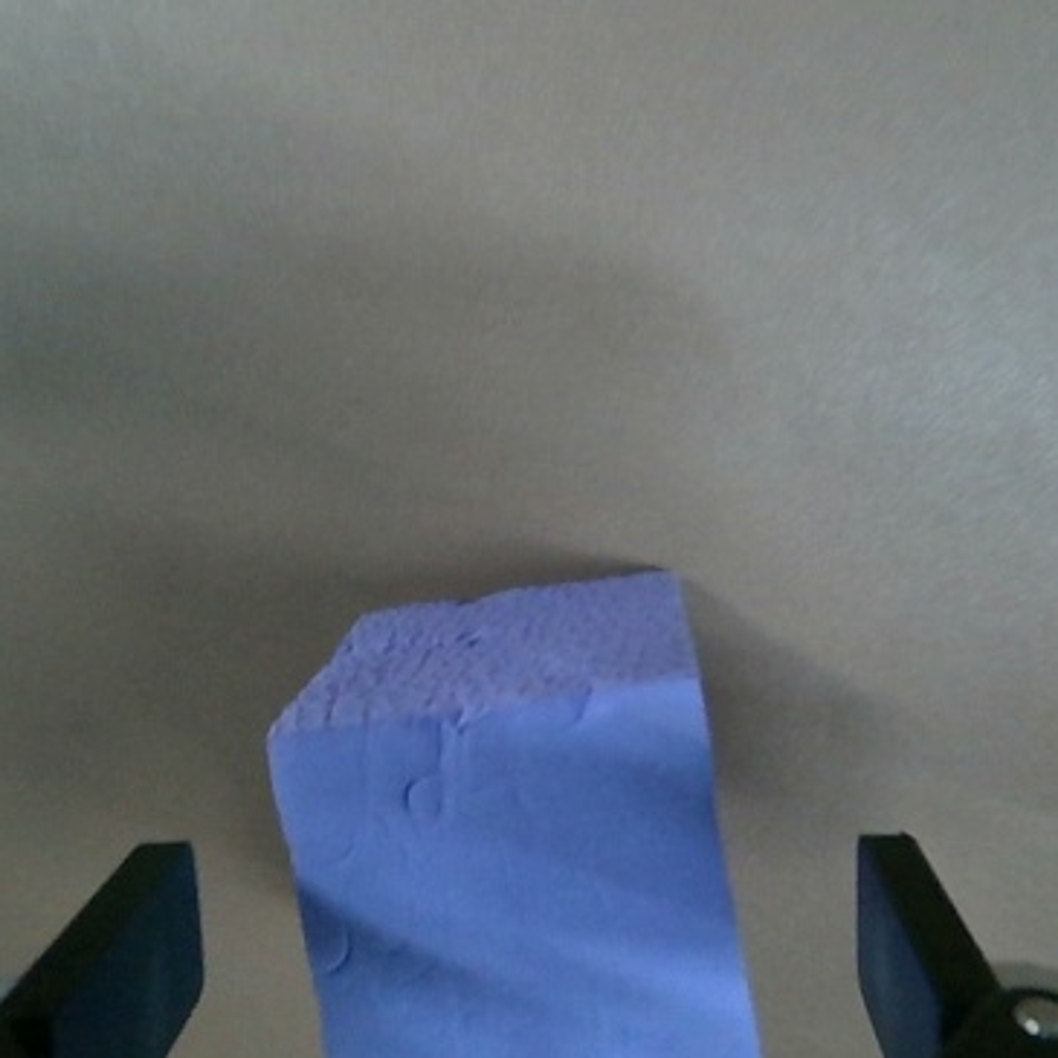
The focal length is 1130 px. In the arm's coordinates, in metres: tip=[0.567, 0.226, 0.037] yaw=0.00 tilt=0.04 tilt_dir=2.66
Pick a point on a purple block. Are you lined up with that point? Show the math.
Purple block: at (517, 847)
Going straight down, the gripper lands at: (529, 853)
Offset right in the picture ≈ 0.001 m
Offset up in the picture ≈ 0.009 m
Picture right, in the arm's axes = (cos(yaw), sin(yaw)) = (cos(0.00), sin(0.00)) = (1.000, 0.000)
Picture up, in the arm's axes = (-sin(yaw), cos(yaw)) = (0.000, 1.000)
Move = offset right * picture right + offset up * picture up = 0.001 * (1.000, 0.000) + 0.009 * (0.000, 1.000) = (0.001, 0.009) m
Target = tip + move = (0.567, 0.226) + (0.001, 0.009) = (0.568, 0.235) m
Distance to move = sqrt(0.001^2 + 0.009^2) = 0.009 m
Lined up (within 0.02 m)? 0.009 < 0.02, so yes
